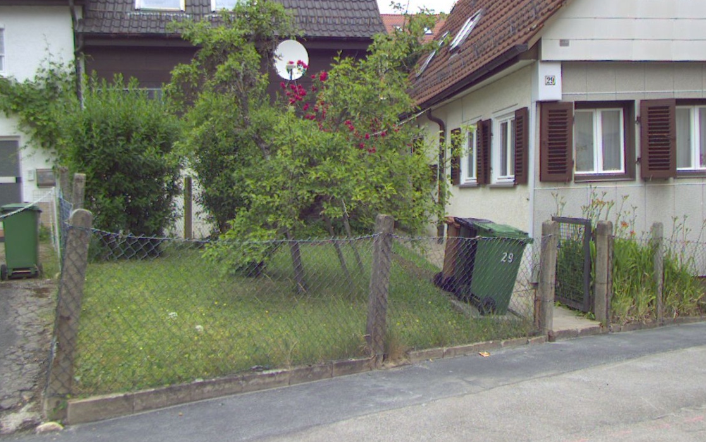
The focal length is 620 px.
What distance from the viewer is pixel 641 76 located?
886 centimetres

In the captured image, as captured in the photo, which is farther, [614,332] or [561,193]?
[561,193]

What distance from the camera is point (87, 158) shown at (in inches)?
329

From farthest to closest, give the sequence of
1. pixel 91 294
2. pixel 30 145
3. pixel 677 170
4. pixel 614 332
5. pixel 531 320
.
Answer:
pixel 30 145, pixel 677 170, pixel 614 332, pixel 531 320, pixel 91 294

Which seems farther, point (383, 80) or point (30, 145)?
point (30, 145)

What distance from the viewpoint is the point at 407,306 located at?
6.65 meters

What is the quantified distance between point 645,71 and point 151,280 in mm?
7156

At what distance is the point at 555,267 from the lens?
26.6ft

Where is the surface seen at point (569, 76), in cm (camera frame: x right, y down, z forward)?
(298, -191, 872)

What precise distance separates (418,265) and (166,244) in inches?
183

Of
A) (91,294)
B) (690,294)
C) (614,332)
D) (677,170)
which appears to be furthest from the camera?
(677,170)

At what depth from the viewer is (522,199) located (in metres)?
8.96

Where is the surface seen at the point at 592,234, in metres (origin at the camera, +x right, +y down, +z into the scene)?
(2.77, 0.15, 7.34)

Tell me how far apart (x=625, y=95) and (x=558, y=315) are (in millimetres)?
3625

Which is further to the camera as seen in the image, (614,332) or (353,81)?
(614,332)

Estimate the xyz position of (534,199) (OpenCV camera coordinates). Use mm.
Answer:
(2522, -289, 8774)

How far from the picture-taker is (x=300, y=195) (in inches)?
232

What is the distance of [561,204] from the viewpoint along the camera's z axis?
8.82 metres

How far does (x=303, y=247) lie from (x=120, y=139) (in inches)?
135

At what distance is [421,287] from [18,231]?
5.06m

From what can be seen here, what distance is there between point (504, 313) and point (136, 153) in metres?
5.45

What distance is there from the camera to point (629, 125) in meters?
8.88

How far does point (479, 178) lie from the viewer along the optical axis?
10.8 meters
